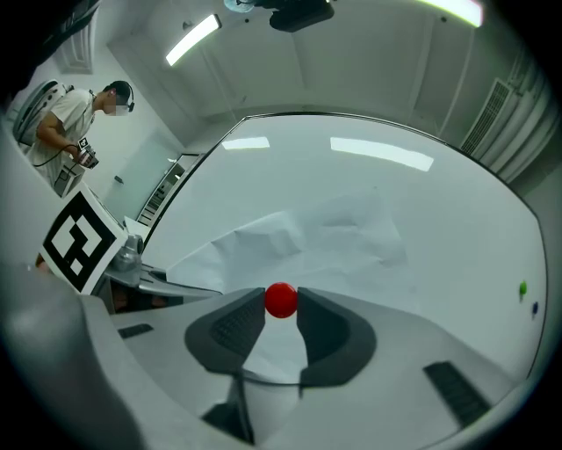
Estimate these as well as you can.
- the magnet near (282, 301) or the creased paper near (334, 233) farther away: the creased paper
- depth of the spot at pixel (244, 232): 17.1 centimetres
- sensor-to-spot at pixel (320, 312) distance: 7.0 centimetres
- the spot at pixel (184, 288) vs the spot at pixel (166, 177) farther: the spot at pixel (166, 177)
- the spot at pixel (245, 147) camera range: 30.3 centimetres
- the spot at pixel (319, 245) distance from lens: 15.5 centimetres
